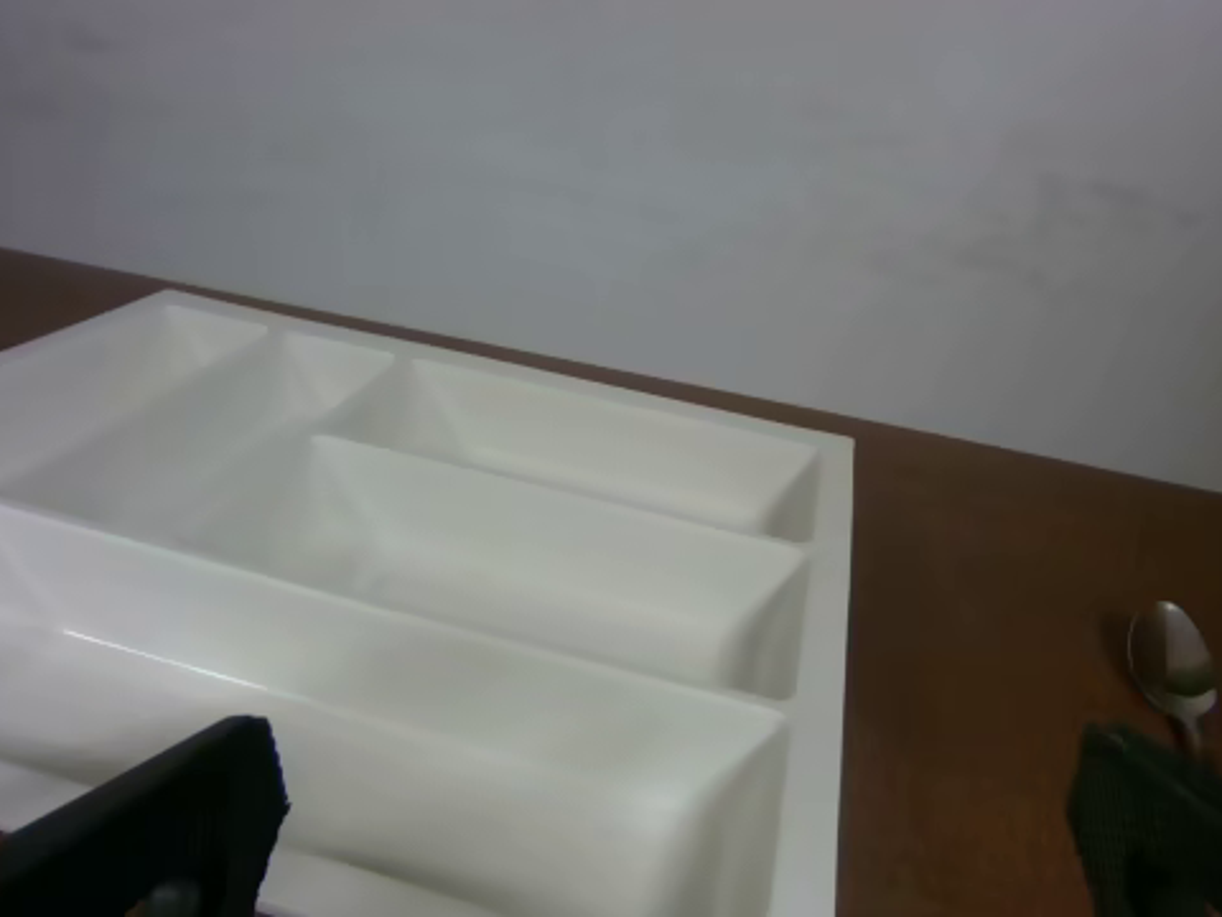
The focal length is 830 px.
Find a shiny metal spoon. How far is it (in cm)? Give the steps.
Position in the image: (1169, 661)
Opposite edges: (1149, 697), (1212, 665)
Apparent size = √((1212 − 1149)² + (697 − 665)²) = 71 px
Real size ≈ 3.5 cm
Depth = focal length × real size ÷ apparent size = 830 × 3.5 ÷ 71 = 40.9 cm
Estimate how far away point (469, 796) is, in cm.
29.2
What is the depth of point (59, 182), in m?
0.638
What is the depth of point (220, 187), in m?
0.622
